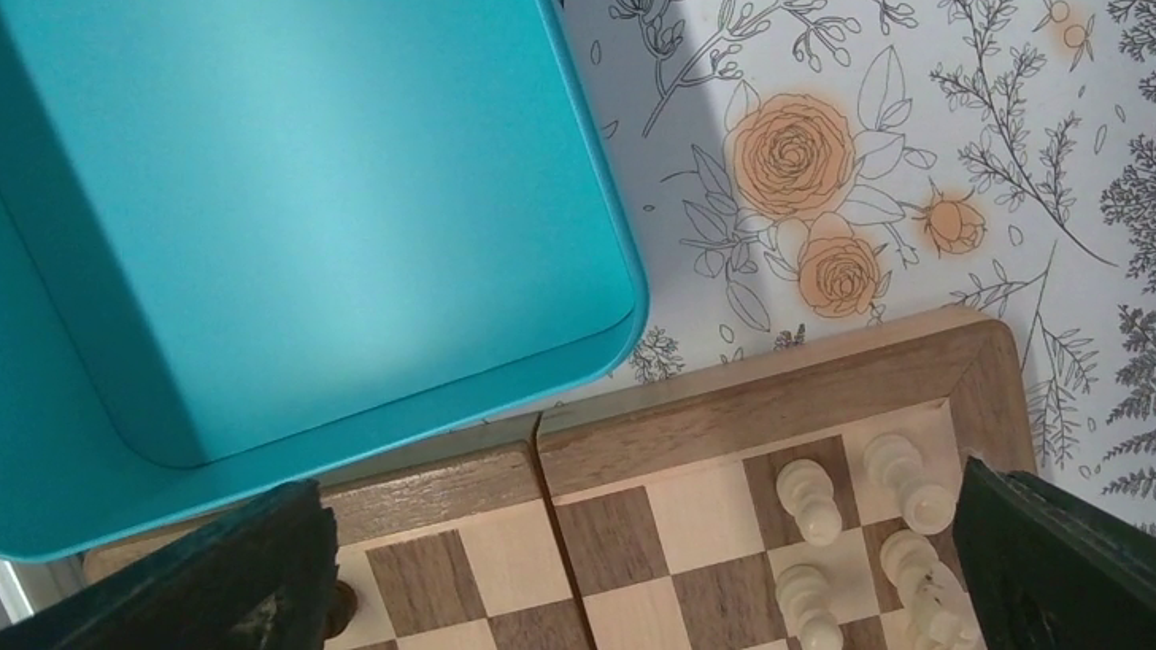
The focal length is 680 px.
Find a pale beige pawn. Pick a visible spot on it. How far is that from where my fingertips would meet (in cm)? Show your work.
Where the fingertips would meet: pixel (659, 517), depth ≈ 9.5 cm
Pale beige pawn: pixel (804, 483), depth ≈ 19.8 cm
Forward = object depth - fingertip depth = 19.8 - 9.5 = 10.3 cm
Right of the fingertips ≈ 4.4 cm
Down from the fingertips ≈ 2.7 cm
Straight-line distance = √(forward² + right² + down²) = √(10.3² + 4.4² + 2.7²) = 11.5 cm
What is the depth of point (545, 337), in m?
0.219
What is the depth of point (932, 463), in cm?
20.2
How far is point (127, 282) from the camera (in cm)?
21.5
